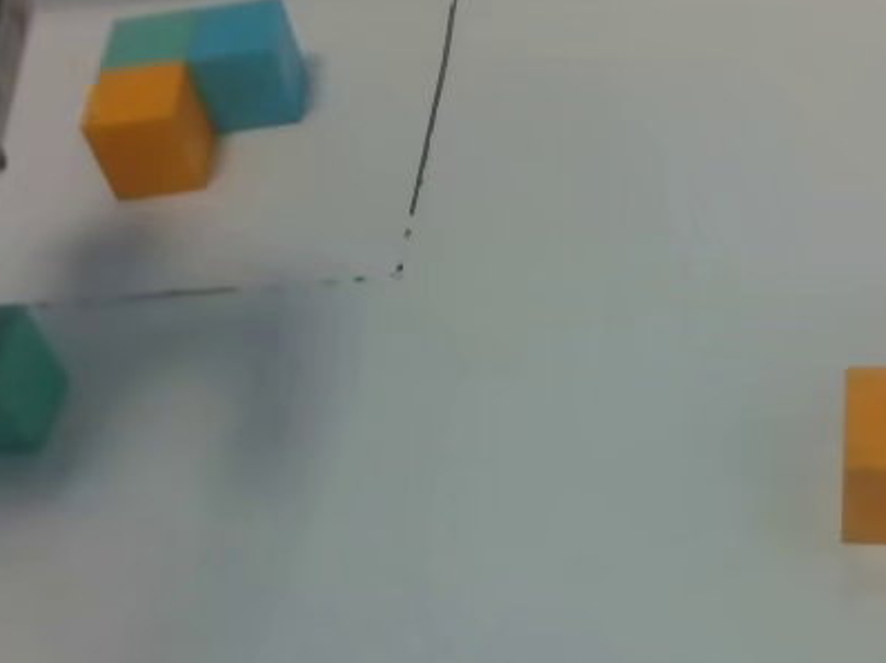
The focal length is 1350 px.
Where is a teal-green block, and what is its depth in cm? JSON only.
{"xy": [150, 38], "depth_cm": 54.3}
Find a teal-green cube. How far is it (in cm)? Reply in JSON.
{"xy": [10, 394], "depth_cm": 45.8}
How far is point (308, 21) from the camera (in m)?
0.61
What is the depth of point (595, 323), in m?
0.48
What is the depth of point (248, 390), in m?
0.48
